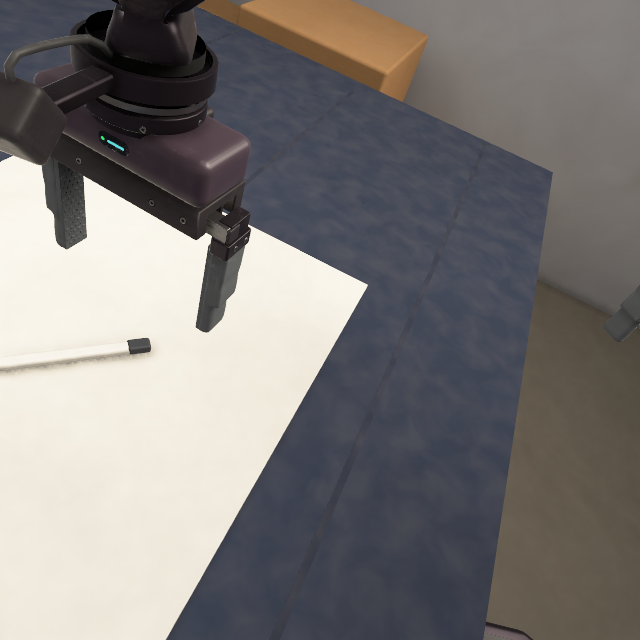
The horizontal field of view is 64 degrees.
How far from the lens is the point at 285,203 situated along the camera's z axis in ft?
2.711

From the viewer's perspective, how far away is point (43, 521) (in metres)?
0.424

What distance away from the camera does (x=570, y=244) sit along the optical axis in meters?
2.113

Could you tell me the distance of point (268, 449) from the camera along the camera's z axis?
52.4 cm

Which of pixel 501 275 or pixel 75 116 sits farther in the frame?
pixel 501 275

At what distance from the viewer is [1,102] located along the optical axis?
0.188 metres

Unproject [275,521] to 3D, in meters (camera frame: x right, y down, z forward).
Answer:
(-0.041, 0.187, 0.479)

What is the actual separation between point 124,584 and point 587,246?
7.054 ft

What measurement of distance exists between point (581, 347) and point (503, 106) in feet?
3.174

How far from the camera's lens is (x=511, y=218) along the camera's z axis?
1.000m

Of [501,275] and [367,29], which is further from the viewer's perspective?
[367,29]

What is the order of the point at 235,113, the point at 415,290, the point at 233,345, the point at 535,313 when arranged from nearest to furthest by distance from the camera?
1. the point at 233,345
2. the point at 415,290
3. the point at 235,113
4. the point at 535,313

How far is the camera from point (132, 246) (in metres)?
0.664

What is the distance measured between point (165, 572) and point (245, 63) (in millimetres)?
1060

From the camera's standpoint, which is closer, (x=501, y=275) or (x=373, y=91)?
(x=501, y=275)

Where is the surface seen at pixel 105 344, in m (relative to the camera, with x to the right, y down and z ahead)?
(-0.226, 0.026, 0.543)

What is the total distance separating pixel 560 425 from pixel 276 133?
1.342 meters

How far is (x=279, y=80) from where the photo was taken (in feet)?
3.716

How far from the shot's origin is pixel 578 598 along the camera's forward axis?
1313mm

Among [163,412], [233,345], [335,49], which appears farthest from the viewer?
[335,49]

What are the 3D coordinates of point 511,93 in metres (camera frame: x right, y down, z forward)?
(0.692, -0.818, 1.862)

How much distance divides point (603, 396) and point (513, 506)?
0.683 m

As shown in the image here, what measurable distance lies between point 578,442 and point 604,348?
560 millimetres
